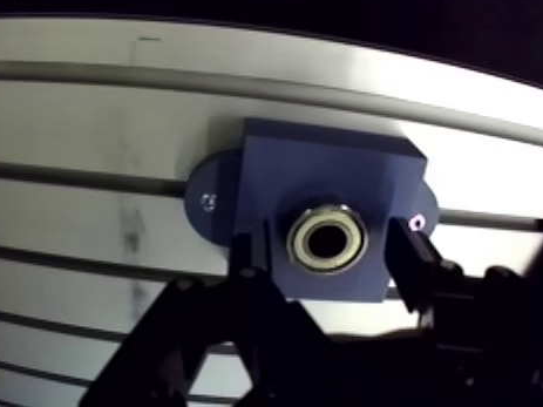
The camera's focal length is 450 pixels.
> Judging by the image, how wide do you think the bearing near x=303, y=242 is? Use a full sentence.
To fit around the bearing near x=303, y=242, the fingers should spread 3.0 cm.
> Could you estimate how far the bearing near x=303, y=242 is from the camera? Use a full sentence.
The z-distance from the camera to the bearing near x=303, y=242 is 17.8 cm.
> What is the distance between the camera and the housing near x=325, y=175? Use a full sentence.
Seen from the camera, the housing near x=325, y=175 lies at a depth of 17.5 cm.
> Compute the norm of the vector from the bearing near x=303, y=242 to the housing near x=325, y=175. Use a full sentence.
The direct distance between the bearing near x=303, y=242 and the housing near x=325, y=175 works out to 2.8 cm.
